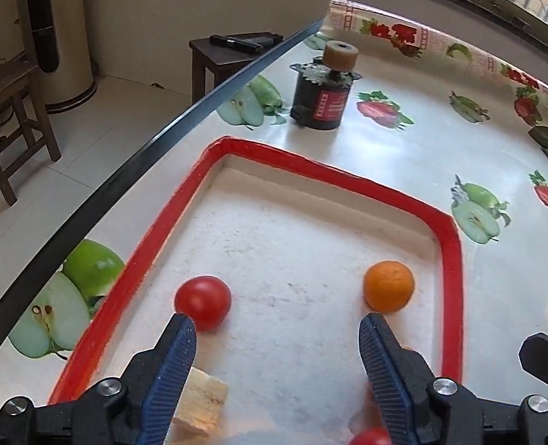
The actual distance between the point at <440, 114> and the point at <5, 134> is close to 195.7 cm.
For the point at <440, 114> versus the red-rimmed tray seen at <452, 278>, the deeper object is the point at <440, 114>.
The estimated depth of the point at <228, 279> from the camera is 21.5 cm.
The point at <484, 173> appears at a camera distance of 35.2 cm.
